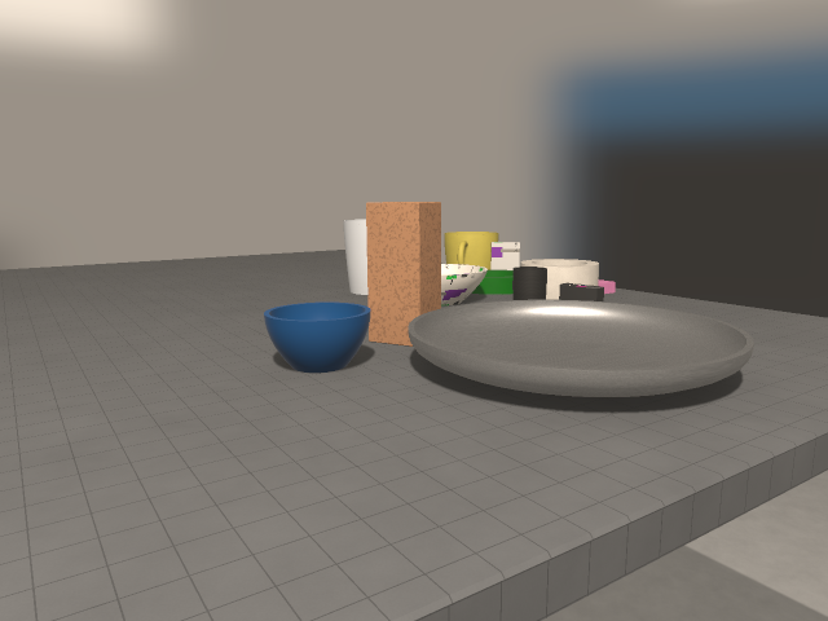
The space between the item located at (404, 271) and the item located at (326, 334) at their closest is 5.0 centimetres.
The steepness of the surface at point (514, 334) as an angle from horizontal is 17 degrees.
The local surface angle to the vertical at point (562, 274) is 0 degrees.
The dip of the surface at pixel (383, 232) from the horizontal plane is 90 degrees.
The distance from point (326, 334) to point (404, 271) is 12.9 centimetres.
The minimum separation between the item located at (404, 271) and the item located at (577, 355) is 0.7 centimetres.
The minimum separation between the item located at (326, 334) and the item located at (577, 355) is 3.2 centimetres.
